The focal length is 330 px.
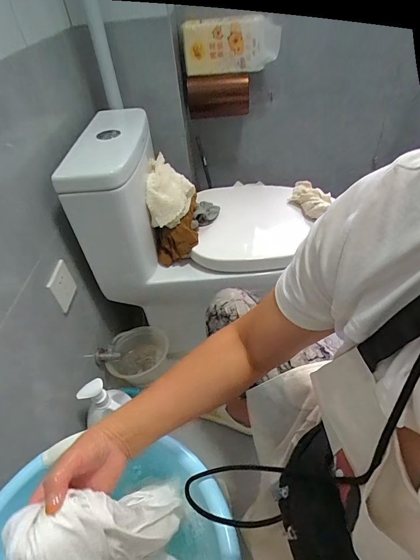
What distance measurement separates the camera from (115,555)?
34.1 centimetres

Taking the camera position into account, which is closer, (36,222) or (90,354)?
(36,222)

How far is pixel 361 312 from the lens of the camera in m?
0.253

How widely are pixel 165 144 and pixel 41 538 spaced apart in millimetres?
1159

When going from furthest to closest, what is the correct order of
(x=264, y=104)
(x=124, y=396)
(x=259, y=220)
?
(x=264, y=104) > (x=259, y=220) > (x=124, y=396)

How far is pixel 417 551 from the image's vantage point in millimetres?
208

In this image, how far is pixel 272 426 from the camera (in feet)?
1.939

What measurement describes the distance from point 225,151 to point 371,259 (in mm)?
1192

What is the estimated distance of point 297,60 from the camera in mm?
1146

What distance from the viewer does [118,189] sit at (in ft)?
2.172

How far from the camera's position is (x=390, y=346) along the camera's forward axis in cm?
24.2

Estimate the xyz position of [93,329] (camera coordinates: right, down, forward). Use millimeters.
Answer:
(-311, 132, 881)

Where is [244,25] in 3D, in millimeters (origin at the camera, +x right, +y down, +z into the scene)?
(105, -764, 989)

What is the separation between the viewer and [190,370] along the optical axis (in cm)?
40.8

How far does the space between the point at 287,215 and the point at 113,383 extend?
732 millimetres

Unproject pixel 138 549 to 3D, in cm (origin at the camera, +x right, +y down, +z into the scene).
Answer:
(-7.9, 30.1, 36.7)

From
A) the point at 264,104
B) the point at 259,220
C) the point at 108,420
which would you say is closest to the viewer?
the point at 108,420

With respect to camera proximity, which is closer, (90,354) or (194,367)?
(194,367)

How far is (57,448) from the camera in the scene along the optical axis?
1.649ft

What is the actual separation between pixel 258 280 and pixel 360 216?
0.660 metres

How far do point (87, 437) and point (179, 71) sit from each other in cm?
105.6

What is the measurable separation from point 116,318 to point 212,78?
81.2 cm

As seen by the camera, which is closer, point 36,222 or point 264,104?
point 36,222
